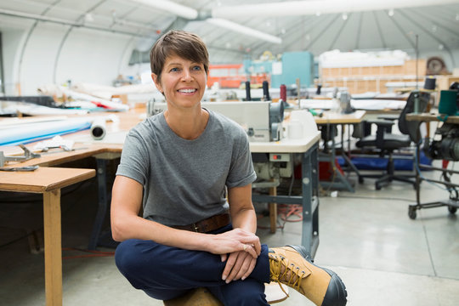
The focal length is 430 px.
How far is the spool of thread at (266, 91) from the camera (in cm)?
305.3
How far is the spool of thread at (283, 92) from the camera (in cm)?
326.6
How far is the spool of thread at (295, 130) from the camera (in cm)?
257.2
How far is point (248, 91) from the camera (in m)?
3.32
